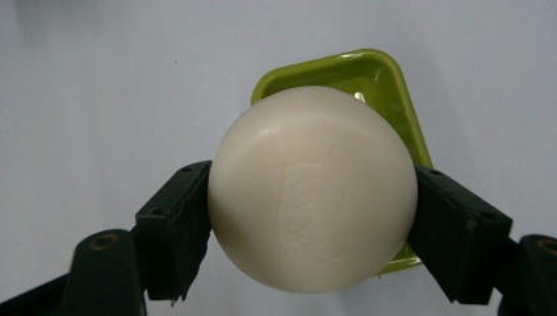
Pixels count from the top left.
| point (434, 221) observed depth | 78 mm. |
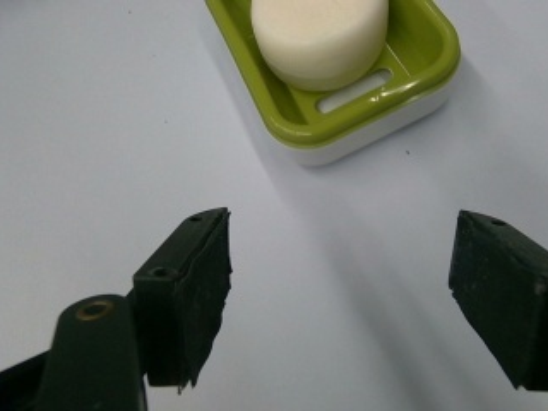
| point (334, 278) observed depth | 171 mm. |
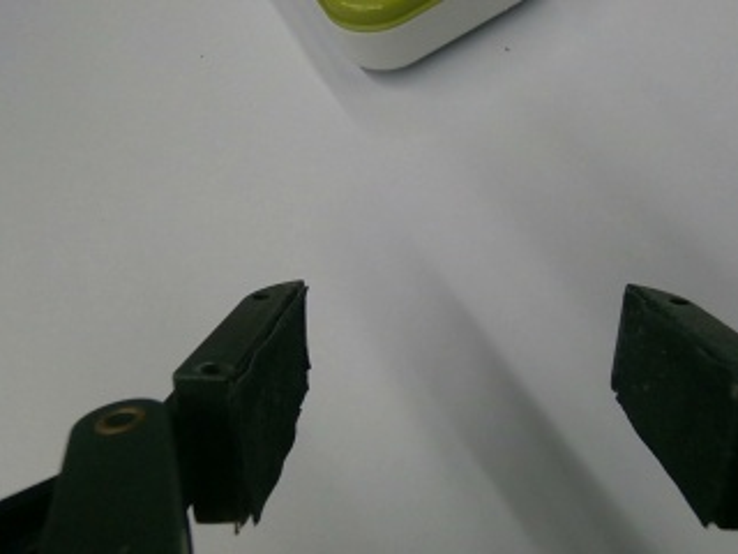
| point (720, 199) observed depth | 151 mm. |
